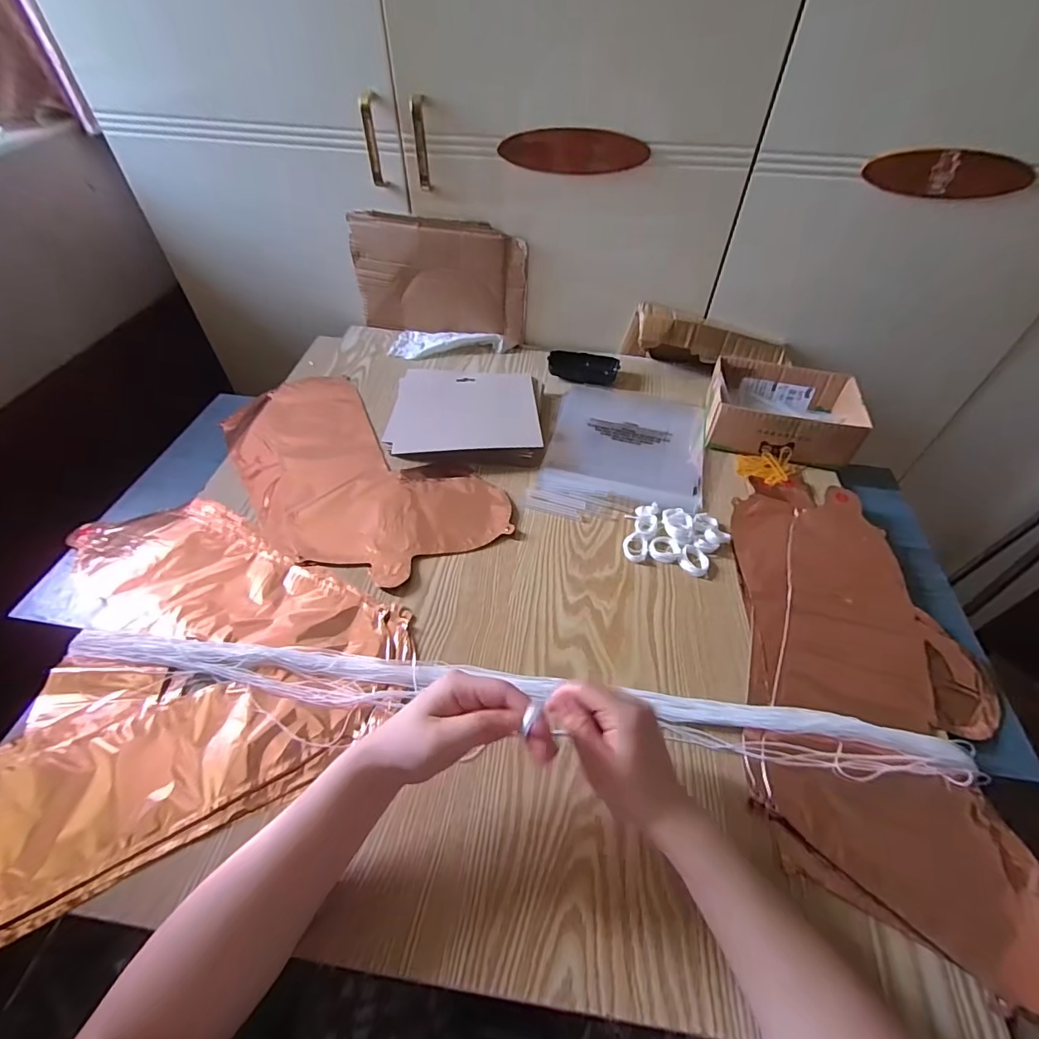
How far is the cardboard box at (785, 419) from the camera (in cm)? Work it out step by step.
Endpoints: (707, 400), (872, 427)
Actual size ≈ 22.9 cm
Apparent size = √((872 - 707)² + (427 - 400)²) = 167 px
Focal length ≈ 480 px
Depth = focal length · actual size / apparent size = 480 · 22.9 / 167 = 65.8 cm
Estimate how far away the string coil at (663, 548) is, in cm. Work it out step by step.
Endpoints: (648, 550), (681, 550)
Actual size ≈ 3.7 cm
Apparent size = 681 - 648 = 33 px
Depth = focal length · actual size / apparent size = 480 · 3.7 / 33 = 53.8 cm
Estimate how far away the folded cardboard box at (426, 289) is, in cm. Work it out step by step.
Endpoints: (353, 268), (527, 287)
Actual size ≈ 27.7 cm
Apparent size = √((527 - 353)² + (287 - 268)²) = 175 px
Depth = focal length · actual size / apparent size = 480 · 27.7 / 175 = 76.0 cm
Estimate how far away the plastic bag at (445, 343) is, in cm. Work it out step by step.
Endpoints: (390, 346), (503, 346)
Actual size ≈ 18.8 cm
Apparent size = 503 - 390 = 113 px
Depth = focal length · actual size / apparent size = 480 · 18.8 / 113 = 79.9 cm
